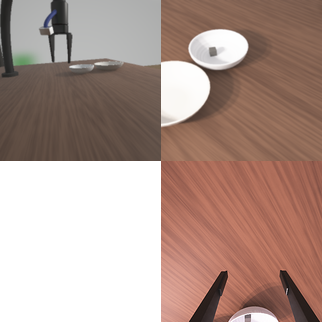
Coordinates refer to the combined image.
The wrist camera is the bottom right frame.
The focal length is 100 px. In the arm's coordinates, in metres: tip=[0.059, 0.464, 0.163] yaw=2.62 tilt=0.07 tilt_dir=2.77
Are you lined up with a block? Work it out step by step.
Block: pixel (247, 318)
Spot straight below the gripper: (250, 246)
Offset right in the image: about -0.012 m
Offset up in the image: about -0.192 m
Image right, in the arm's axes = (cos(yaw), sin(yaw)) = (cos(2.62), sin(2.62)) = (-0.867, 0.498)
Image up, in the arm's axes = (-sin(yaw), cos(yaw)) = (-0.498, -0.867)
Move = offset right * image right + offset up * image up = -0.012 * (-0.867, 0.498) + (-0.192) * (-0.498, -0.867) = (0.106, 0.160) m
Target = tip + move = (0.059, 0.464) + (0.106, 0.160) = (0.165, 0.624) m
Distance to move = sqrt(0.106^2 + 0.160^2) = 0.192 m
Lined up (within 0.02 m)? 0.192 >= 0.02, so no
